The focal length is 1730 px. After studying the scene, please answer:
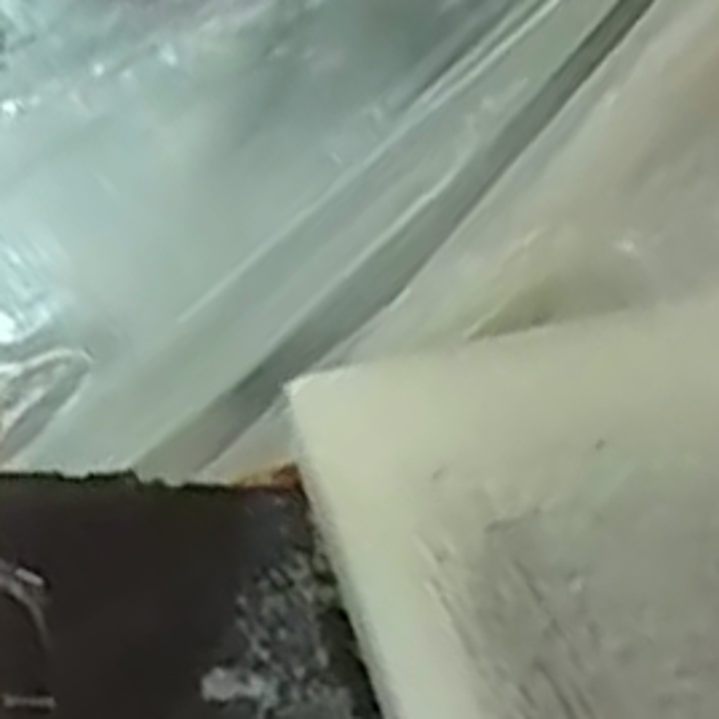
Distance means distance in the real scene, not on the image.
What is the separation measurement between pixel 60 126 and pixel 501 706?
0.379 meters

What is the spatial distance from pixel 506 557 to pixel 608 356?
0.335 feet

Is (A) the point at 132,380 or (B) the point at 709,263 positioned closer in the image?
(B) the point at 709,263

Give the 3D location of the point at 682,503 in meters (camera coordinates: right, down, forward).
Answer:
(0.110, 0.049, 0.585)

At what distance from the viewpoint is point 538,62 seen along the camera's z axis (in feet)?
2.275

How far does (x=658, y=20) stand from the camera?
648 mm

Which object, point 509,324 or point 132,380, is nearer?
point 509,324

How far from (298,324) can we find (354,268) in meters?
0.035

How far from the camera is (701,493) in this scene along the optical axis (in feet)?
1.926

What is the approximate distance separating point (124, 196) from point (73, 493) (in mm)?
311

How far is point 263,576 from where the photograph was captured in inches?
23.99

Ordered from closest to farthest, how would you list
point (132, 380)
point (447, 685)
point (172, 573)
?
point (447, 685)
point (172, 573)
point (132, 380)

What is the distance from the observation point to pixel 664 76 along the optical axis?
648 millimetres

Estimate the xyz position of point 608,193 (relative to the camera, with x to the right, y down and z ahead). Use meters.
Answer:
(0.095, -0.063, 0.657)

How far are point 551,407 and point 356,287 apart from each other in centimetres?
14.3

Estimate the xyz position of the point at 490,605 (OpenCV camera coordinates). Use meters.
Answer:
(0.043, 0.080, 0.561)

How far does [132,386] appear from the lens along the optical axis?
79.2cm

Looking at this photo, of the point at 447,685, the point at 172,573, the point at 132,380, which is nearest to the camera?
the point at 447,685

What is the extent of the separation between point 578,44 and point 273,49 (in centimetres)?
16.3

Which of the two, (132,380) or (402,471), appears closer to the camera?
(402,471)

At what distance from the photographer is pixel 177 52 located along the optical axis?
0.770 meters

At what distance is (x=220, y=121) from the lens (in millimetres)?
853

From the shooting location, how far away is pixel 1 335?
34.42 inches
